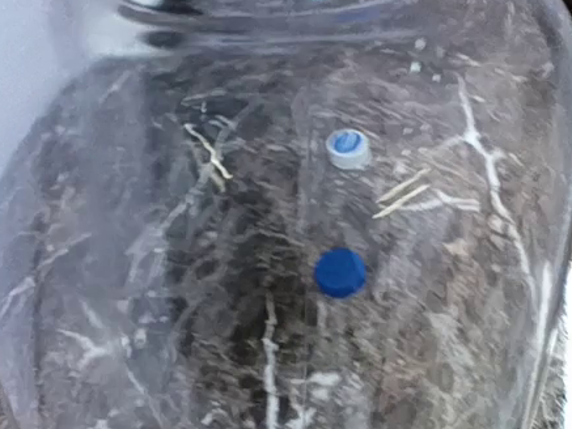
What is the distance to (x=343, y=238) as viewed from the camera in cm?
28.6

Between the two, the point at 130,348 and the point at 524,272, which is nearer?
the point at 524,272

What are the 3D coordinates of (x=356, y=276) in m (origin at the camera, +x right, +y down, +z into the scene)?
(0.043, 0.037, 0.268)

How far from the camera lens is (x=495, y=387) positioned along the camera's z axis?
0.686ft

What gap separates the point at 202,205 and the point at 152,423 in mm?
153

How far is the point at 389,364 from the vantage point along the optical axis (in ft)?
0.769

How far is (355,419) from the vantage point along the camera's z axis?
0.221m

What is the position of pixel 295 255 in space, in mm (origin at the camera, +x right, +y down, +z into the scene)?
(6, 27, 290)

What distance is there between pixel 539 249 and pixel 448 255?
0.060 metres

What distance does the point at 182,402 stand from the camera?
0.821 feet

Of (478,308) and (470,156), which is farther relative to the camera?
(470,156)

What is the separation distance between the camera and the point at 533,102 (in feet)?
1.036

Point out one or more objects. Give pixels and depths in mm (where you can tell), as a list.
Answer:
- dark blue cap (339, 272): 273 mm
- pale blue-and-white cap (347, 147)

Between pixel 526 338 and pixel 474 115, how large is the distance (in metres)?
0.174

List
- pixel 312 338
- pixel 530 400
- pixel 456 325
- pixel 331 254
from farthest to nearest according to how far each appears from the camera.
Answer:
pixel 331 254, pixel 312 338, pixel 456 325, pixel 530 400

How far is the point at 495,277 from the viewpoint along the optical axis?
245 millimetres

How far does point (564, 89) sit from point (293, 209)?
0.251m

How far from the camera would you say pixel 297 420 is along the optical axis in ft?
0.750
